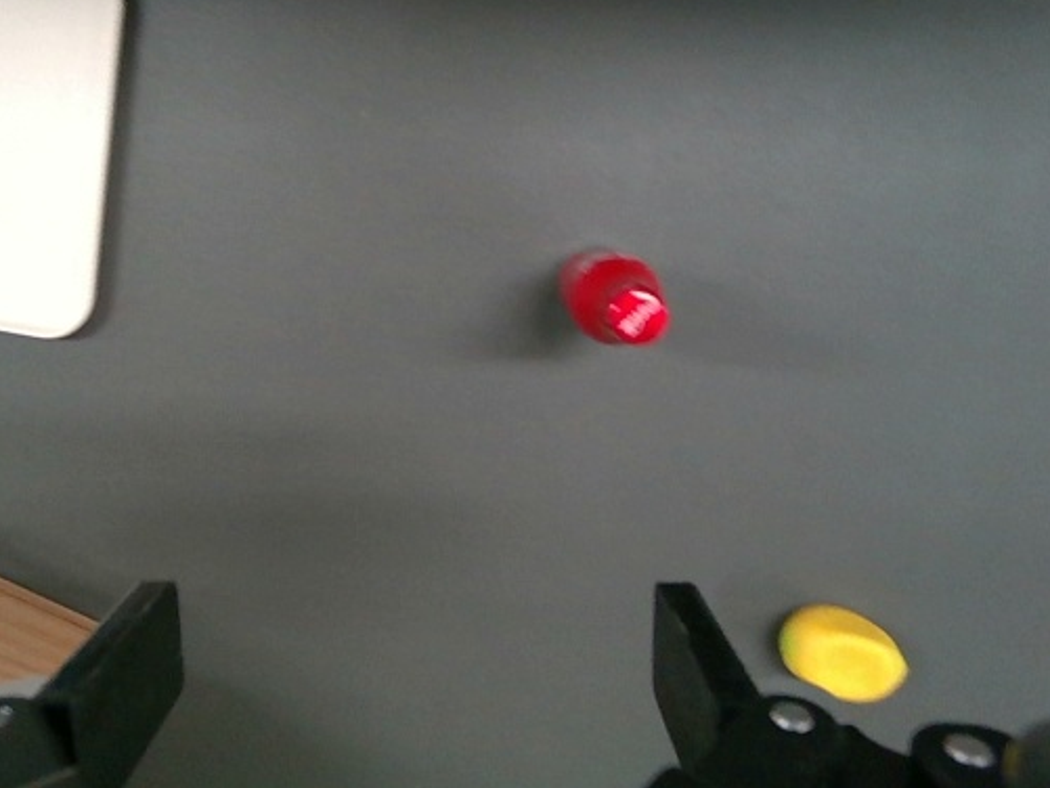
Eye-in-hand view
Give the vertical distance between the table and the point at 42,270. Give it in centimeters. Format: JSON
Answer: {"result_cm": 0.0}
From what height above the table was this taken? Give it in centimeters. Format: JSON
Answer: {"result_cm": 56.8}
